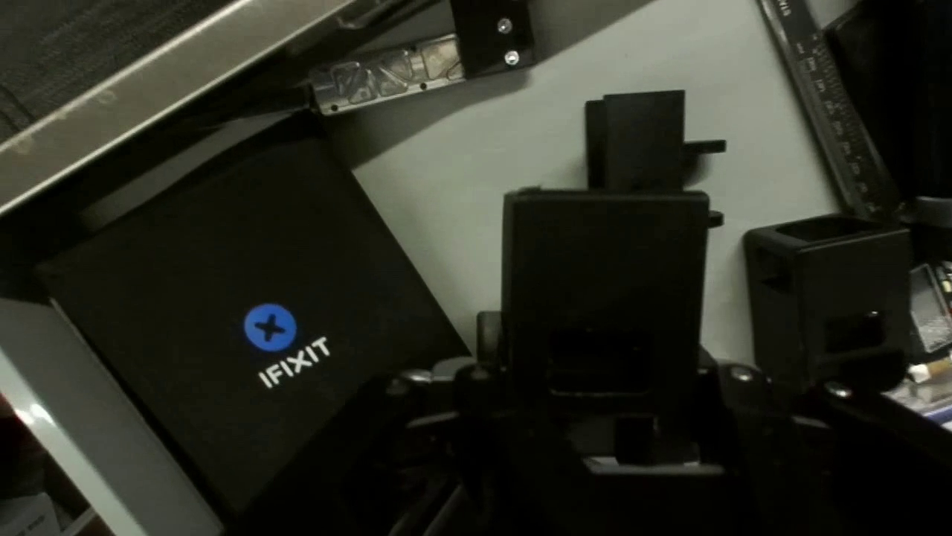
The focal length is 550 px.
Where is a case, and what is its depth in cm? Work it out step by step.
Location: (245, 275)
Edges: (132, 395), (379, 217)
Apparent span = √((379 - 132)² + (395 - 217)²) = 304 px
Physical span ≈ 13.1 cm
Distance from the camera = focal length × physical span / apparent span = 550 × 13.1 / 304 = 23.7 cm
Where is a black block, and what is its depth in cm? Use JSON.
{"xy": [605, 275], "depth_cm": 13.3}
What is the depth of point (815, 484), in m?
0.085
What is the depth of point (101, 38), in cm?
97.9
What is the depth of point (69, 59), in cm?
99.0
